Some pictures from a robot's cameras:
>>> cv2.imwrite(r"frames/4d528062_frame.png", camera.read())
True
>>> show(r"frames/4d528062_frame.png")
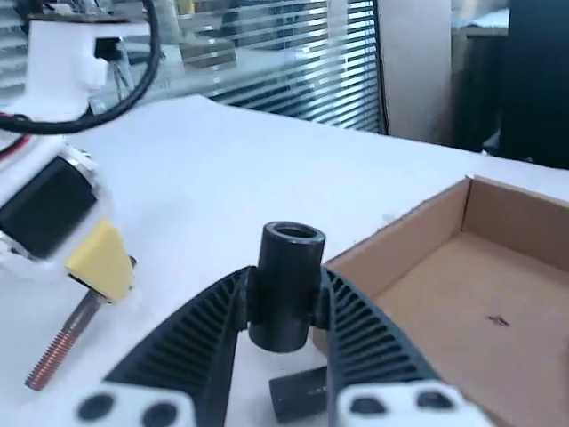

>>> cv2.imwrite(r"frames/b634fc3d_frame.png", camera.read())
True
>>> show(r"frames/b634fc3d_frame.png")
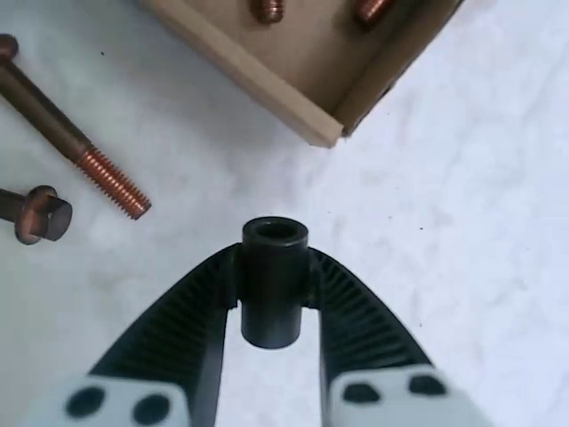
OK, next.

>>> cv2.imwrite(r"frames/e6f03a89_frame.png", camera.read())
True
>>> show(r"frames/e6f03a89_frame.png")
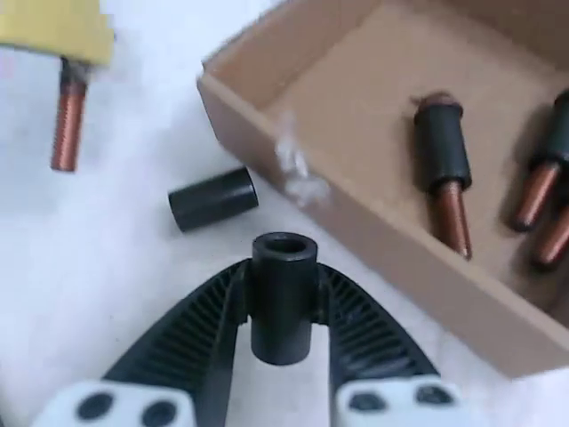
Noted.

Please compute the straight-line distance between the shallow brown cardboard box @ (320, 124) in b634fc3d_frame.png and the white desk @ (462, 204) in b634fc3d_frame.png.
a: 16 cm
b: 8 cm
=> b
